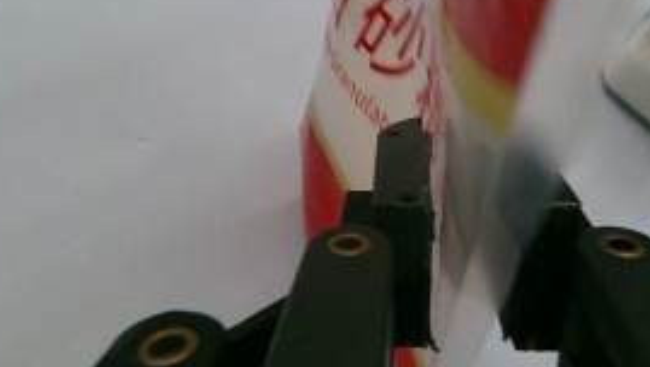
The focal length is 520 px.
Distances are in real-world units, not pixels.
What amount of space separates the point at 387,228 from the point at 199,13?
0.199 metres

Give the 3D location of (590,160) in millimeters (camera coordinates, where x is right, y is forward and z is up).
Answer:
(137, 255, 12)

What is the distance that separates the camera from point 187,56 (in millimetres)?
234

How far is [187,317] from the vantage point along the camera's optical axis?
0.067 meters

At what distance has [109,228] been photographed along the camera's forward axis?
0.627 ft

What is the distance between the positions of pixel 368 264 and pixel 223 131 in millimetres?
158

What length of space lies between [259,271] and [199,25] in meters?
0.120

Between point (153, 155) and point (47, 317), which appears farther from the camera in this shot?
point (153, 155)

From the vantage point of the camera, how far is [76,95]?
0.215m

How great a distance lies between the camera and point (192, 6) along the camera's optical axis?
0.816ft

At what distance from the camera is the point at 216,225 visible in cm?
19.8

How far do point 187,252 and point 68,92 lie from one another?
0.266 feet

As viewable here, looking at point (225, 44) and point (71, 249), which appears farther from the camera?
point (225, 44)

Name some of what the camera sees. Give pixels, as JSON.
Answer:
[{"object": "pouch", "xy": [395, 49]}]

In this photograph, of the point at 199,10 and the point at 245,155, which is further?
the point at 199,10

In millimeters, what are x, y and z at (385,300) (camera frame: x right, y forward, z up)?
(8, 65, -14)

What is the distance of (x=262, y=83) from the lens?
0.235 meters

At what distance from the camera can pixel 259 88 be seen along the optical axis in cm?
23.4
